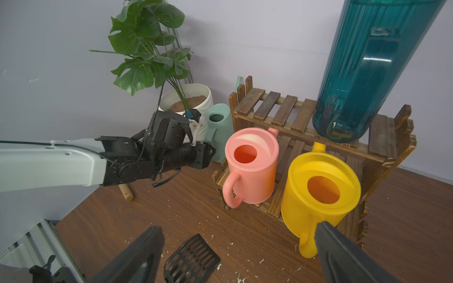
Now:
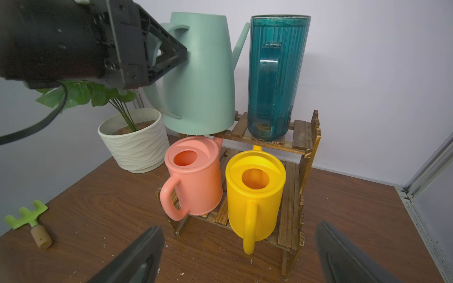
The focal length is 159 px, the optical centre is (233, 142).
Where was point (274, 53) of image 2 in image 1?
[388, 49]
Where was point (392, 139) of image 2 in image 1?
out of view
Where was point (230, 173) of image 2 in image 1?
[294, 178]
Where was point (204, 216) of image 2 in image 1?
[257, 205]
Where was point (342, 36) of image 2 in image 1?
out of view
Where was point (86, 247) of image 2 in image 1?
[156, 205]
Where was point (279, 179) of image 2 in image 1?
[352, 196]
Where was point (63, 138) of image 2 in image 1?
[131, 111]
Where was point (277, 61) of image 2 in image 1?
[389, 60]
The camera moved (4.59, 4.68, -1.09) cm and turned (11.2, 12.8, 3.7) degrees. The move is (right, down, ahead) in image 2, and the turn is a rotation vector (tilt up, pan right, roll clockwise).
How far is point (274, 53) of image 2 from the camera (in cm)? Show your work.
Match in image 1: (388, 49)
Lens distortion: small, but non-square pixels can throw off triangulation
Depth by eye ≈ 19.1 cm
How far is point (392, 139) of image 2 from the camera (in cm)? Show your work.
Match in image 1: out of view, so can't triangulate
Depth by eye ≈ 49.5 cm
